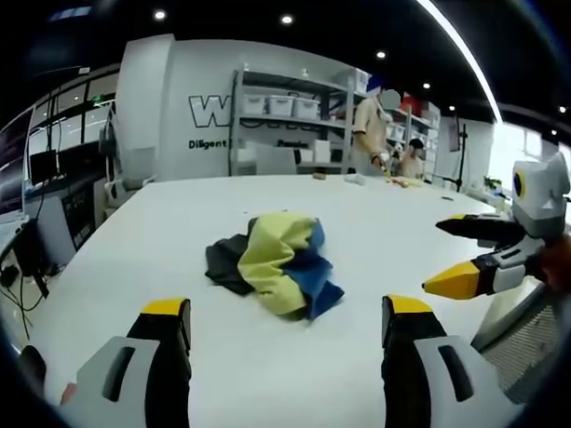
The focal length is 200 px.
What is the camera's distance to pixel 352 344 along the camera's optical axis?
192 millimetres

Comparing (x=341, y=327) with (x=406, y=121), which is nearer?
(x=341, y=327)

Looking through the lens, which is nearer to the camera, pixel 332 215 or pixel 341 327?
pixel 341 327

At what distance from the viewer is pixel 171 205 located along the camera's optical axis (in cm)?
61.7

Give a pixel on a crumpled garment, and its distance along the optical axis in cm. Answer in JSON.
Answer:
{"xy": [276, 263], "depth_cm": 29.6}

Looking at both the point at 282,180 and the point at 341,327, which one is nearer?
the point at 341,327

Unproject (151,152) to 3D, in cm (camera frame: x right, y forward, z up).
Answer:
(-147.9, 173.2, 67.4)

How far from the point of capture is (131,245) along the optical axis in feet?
1.158

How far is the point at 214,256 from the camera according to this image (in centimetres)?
34.1

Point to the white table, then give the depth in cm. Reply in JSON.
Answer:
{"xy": [155, 231], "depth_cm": 43.0}

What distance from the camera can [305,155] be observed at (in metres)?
2.431

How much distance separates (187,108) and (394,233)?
271.1 centimetres

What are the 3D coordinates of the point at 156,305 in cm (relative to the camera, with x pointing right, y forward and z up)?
(-6.9, 8.0, -4.9)

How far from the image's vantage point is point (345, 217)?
0.591 m

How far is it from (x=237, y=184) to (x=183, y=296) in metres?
0.731

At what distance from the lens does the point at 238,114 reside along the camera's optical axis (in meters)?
1.862

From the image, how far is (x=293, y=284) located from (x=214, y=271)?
0.135 m

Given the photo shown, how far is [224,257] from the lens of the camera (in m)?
0.338

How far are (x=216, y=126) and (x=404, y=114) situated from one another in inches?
125.38
